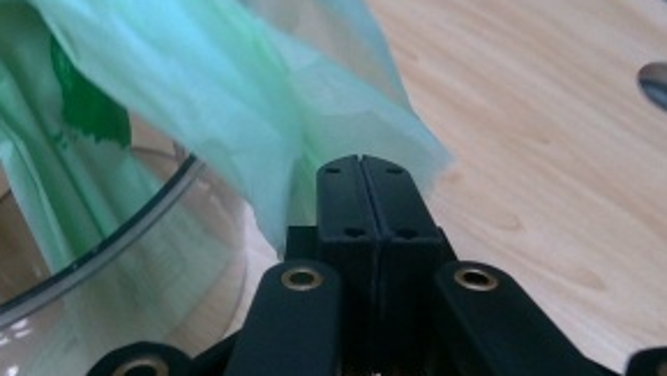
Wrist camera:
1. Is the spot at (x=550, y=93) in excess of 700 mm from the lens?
No.
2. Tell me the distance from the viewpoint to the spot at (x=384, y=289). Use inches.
3.2 in, roughly.
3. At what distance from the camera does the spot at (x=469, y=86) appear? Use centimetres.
It's 33.0 cm away.
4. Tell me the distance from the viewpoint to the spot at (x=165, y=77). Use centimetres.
About 11.5 cm from the camera.
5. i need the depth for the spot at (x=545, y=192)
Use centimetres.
About 29.3 cm.
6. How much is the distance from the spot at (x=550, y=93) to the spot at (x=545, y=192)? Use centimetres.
It's about 7.8 cm.
